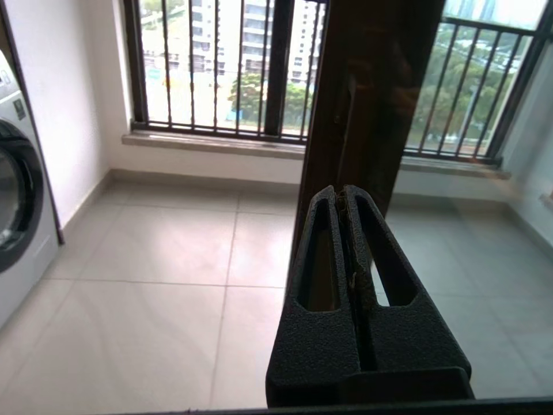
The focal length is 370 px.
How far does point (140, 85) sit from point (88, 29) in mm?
352

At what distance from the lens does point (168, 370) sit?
114.5cm

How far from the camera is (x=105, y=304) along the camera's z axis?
1.330 meters

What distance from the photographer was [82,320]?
50.25 inches

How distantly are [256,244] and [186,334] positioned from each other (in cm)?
51.3

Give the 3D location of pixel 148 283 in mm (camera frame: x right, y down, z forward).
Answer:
(-469, 278, 1423)

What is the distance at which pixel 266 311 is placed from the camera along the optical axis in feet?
4.442

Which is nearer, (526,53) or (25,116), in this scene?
(25,116)

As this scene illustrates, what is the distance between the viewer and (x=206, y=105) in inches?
84.96

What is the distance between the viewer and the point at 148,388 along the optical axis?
110.0 centimetres

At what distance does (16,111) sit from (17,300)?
64.7 cm

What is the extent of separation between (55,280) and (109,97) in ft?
3.387

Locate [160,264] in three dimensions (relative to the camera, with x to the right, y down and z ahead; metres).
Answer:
(-0.452, 0.220, 1.507)

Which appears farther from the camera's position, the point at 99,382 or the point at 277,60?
the point at 277,60

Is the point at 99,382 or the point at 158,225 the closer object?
the point at 99,382

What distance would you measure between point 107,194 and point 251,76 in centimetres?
96.3

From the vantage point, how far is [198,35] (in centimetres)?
195.7

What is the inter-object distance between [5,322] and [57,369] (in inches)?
12.25

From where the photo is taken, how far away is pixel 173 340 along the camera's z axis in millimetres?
1236

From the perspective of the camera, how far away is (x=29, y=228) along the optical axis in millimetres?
1437

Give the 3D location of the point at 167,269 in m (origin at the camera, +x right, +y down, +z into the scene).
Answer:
(-0.418, 0.238, 1.486)
